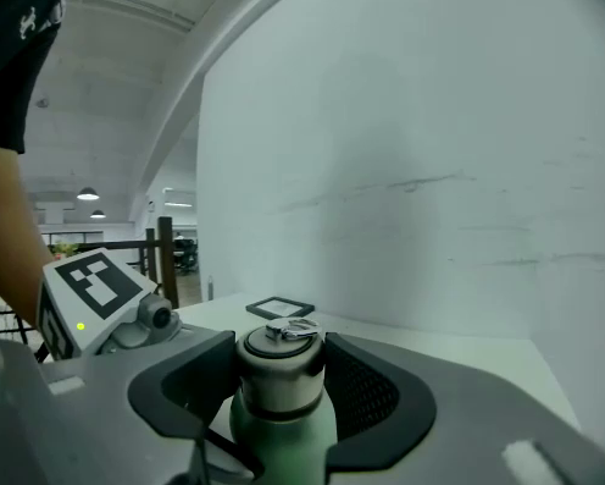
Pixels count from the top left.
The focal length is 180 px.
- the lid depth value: 7 cm.
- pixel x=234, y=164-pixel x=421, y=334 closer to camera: Pixel x=421, y=334.
